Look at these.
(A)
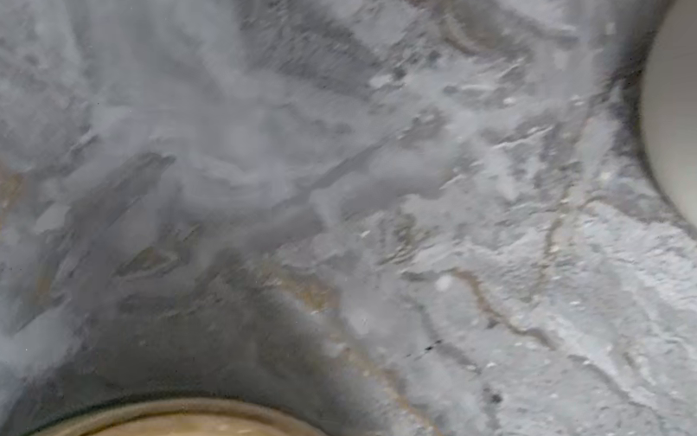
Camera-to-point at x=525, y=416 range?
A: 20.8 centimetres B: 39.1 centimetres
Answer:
A
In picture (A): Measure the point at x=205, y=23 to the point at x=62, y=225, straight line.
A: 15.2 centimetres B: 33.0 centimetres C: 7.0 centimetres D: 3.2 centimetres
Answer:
C
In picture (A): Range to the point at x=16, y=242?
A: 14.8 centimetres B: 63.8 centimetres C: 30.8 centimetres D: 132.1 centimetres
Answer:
A
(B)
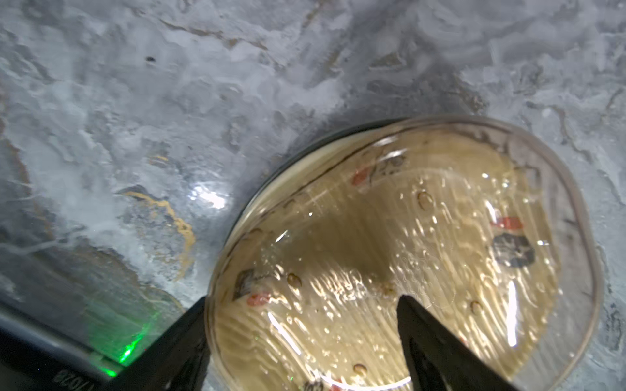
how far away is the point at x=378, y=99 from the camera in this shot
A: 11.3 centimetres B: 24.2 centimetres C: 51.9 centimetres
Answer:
A
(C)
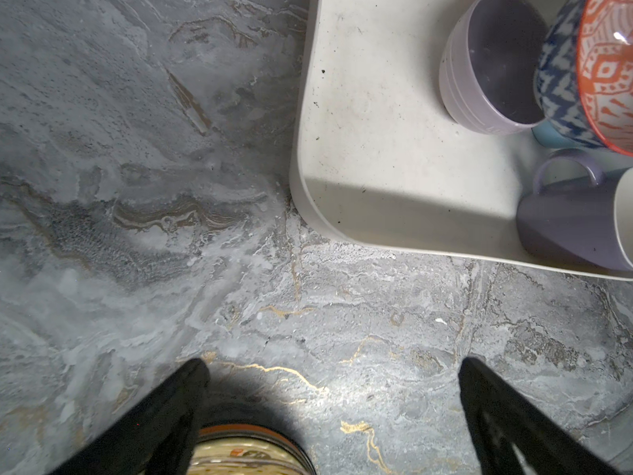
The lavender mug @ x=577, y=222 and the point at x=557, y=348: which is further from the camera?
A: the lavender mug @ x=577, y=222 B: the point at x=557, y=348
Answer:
B
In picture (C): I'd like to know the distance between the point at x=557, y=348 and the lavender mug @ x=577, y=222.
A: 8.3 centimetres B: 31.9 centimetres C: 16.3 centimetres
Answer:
C
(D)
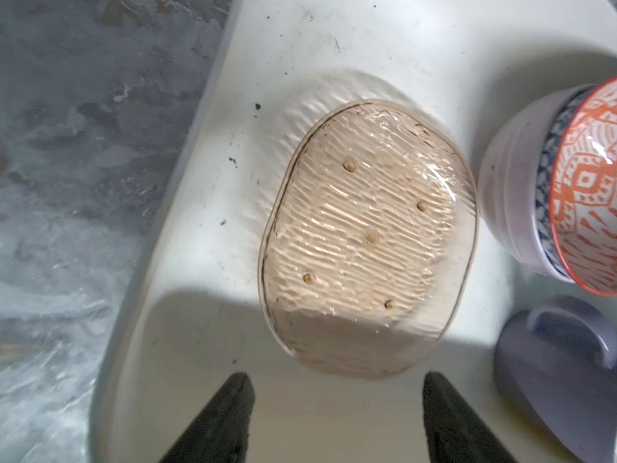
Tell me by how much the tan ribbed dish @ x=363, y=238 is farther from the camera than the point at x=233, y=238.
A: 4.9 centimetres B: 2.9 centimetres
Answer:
B
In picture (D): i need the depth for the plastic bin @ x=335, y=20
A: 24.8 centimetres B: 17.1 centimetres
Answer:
B
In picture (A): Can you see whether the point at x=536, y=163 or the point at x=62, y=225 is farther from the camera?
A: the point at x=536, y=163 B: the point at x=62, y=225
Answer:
A
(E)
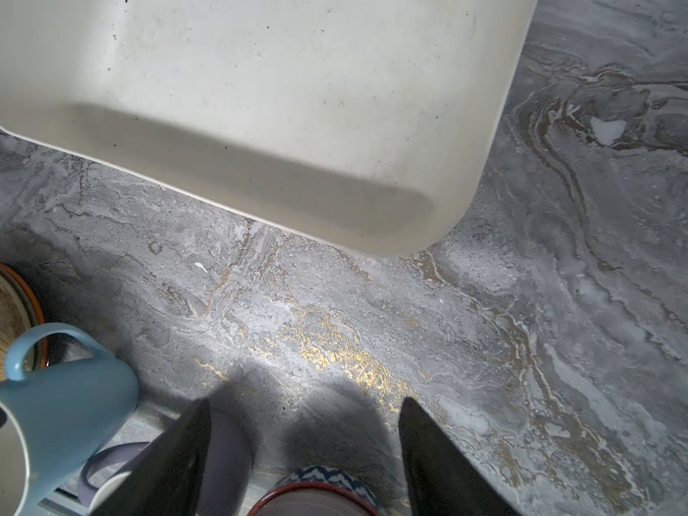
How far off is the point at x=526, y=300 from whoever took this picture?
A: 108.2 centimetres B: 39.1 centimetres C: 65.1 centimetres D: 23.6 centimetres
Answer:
D
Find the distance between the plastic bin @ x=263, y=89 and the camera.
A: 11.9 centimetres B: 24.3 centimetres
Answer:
B
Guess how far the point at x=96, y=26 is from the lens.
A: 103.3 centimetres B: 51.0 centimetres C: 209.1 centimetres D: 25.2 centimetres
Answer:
D
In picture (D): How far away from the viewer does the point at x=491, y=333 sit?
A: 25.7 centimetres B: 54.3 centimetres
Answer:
A
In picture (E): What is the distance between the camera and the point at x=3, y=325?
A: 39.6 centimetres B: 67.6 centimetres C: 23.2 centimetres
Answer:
C
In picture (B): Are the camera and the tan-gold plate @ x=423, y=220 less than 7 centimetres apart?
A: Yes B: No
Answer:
B
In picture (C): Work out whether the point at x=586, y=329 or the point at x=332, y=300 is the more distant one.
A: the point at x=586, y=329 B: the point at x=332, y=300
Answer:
A
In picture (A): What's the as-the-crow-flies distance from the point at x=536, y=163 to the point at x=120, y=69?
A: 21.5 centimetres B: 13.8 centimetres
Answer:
B
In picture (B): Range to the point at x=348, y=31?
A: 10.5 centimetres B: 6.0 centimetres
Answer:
A
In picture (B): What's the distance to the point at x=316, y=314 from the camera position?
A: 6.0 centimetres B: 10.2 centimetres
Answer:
B
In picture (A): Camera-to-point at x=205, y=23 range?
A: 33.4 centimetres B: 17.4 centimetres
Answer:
B
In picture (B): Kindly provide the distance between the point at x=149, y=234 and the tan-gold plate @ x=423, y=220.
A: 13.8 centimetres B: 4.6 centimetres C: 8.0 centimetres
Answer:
A
